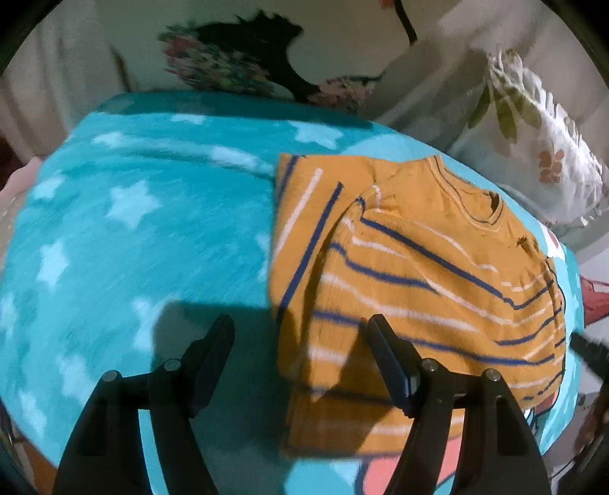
- Point to a small mustard-yellow sweater, then give the depth in cm. Don't guess: give "None" if it isn't shown.
- <411, 274>, 14.7 centimetres
- Can the camera see the turquoise star blanket right now?
- Yes
